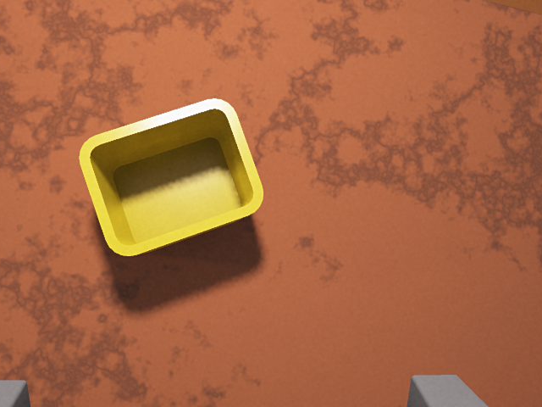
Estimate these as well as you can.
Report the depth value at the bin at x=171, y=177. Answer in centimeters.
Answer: 36.9 cm
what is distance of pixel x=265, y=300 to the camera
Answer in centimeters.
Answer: 37.7 cm
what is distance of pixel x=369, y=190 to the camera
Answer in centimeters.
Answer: 39.9 cm
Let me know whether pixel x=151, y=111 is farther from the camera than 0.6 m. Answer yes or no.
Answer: no
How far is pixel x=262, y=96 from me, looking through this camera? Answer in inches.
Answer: 15.4 in
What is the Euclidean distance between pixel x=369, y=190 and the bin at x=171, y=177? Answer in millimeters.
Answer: 167 mm
